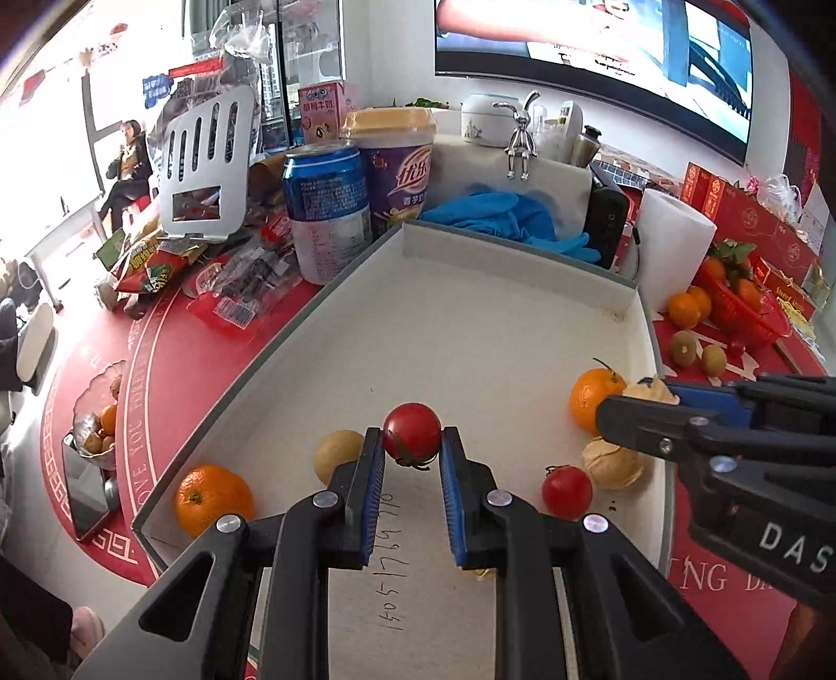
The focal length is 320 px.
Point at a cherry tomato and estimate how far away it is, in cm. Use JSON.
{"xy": [411, 432], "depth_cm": 10.9}
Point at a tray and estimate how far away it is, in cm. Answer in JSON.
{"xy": [523, 293], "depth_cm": 23.5}
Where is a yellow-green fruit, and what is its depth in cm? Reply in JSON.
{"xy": [335, 454], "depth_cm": 12.5}
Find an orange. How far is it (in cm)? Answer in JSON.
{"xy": [213, 497], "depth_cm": 10.1}
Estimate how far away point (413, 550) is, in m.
0.12
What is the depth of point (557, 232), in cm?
25.7
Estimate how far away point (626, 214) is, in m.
0.22
